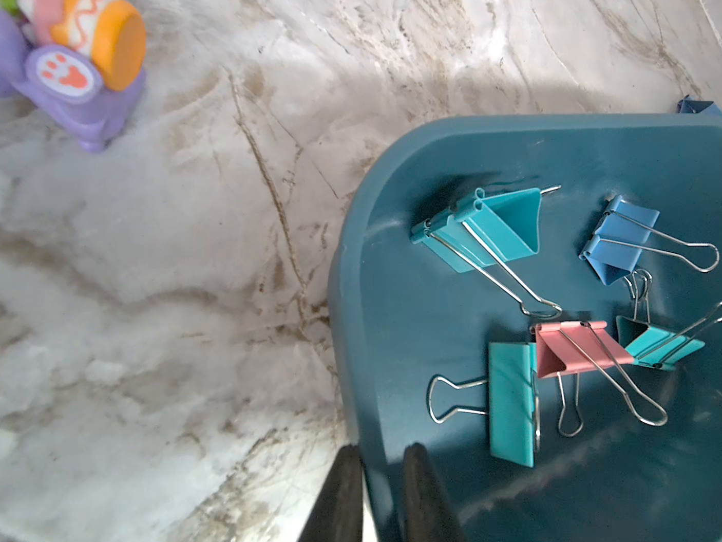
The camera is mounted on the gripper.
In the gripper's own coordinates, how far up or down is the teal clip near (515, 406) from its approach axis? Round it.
4 cm down

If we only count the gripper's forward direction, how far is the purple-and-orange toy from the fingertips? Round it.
around 5 cm

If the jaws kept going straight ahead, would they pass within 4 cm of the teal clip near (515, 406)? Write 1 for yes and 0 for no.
0

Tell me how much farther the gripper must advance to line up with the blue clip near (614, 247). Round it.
around 12 cm

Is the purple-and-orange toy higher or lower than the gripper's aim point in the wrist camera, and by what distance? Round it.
9 cm up

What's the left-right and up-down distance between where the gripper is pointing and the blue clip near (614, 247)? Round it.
13 cm right, 1 cm up

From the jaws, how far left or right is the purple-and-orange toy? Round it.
9 cm left

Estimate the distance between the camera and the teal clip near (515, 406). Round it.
around 16 cm

